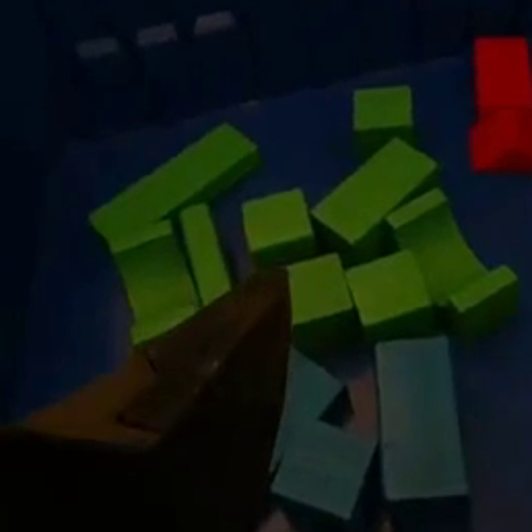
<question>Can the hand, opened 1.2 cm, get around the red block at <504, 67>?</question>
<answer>no</answer>
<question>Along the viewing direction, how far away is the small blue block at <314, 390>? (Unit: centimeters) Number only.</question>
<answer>26.2</answer>
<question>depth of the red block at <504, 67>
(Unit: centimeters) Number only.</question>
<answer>37.6</answer>
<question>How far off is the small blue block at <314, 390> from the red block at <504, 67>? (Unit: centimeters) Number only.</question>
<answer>21.1</answer>
